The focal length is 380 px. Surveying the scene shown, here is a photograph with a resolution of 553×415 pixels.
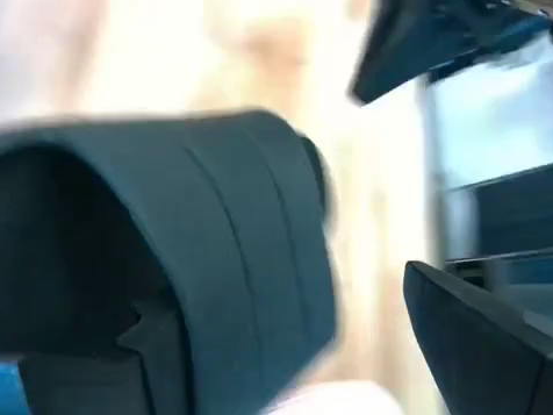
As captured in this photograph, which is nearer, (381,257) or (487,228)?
(381,257)

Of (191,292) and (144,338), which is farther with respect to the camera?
(191,292)

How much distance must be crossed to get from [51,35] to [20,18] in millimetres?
13

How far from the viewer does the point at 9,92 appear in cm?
16.1

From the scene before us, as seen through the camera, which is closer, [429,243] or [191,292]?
[191,292]

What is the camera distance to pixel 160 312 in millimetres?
72

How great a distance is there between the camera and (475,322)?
73 millimetres

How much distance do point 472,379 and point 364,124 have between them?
30.0 cm

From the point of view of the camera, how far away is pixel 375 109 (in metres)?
0.37

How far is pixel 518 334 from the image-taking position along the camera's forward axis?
0.06m

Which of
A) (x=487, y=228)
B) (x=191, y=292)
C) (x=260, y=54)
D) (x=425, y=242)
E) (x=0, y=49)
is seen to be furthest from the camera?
(x=487, y=228)

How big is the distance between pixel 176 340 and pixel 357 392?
226 millimetres

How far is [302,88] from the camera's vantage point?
0.988 ft

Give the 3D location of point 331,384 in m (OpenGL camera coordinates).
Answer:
(0.036, -0.116, -0.244)

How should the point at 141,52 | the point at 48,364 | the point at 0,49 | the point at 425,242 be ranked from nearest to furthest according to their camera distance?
1. the point at 48,364
2. the point at 0,49
3. the point at 141,52
4. the point at 425,242

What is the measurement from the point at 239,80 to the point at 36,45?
119mm

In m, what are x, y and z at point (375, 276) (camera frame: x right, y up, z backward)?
(0.081, -0.056, -0.306)

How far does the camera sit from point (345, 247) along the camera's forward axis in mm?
288

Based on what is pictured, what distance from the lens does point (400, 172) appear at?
375mm

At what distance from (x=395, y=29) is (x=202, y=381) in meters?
0.20

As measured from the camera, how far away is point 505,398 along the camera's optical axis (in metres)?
0.07

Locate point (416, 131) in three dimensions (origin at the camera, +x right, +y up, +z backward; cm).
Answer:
(15.8, 8.5, -42.3)

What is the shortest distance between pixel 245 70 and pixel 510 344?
23.9 centimetres
